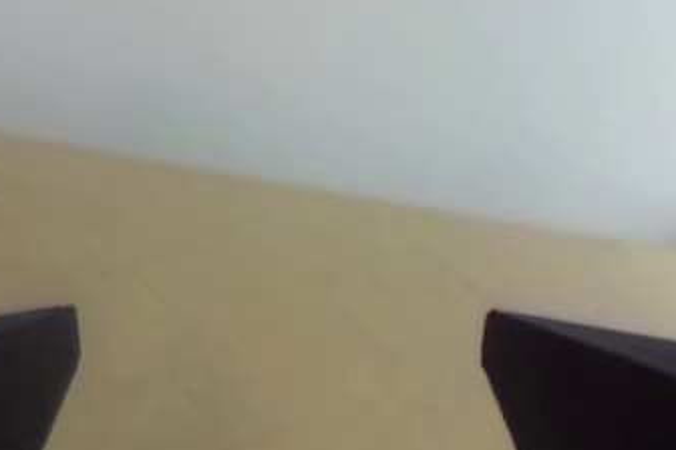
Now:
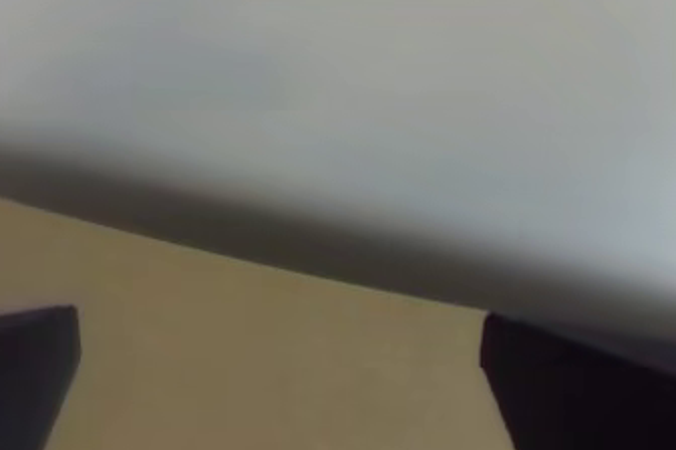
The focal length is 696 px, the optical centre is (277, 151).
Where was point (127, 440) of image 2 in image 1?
[119, 231]
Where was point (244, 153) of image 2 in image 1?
[186, 135]
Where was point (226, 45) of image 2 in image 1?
[174, 41]
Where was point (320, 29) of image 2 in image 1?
[241, 23]
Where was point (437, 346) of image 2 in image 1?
[349, 211]
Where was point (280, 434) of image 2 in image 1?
[237, 235]
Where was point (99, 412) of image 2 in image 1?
[96, 217]
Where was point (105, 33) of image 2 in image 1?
[86, 37]
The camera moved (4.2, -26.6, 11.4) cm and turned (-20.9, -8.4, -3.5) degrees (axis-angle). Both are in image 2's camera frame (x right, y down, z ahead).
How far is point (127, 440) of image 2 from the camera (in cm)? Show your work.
Match in image 1: (119, 231)
Lens distortion: too large to triangulate
Estimated depth ~ 33.1 cm
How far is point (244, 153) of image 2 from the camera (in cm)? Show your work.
Match in image 1: (186, 135)
Lens distortion: small
Corrected for the turn = (186, 135) rotated by (20.9, 8.4, 3.5) degrees = (296, -135)
Parallax in y = -135 - 153 = -288 px
Pixels from centre = -135 - 151 = -286 px
Depth = (focal length * move down - pixels from centre * move ahead) / parallax = (696 * (-26.6) - (-286) * 11.4) / (-288) = (-18513.6 - (-3260.4)) / (-288) = -15253.2 / (-288) = 53.0 cm
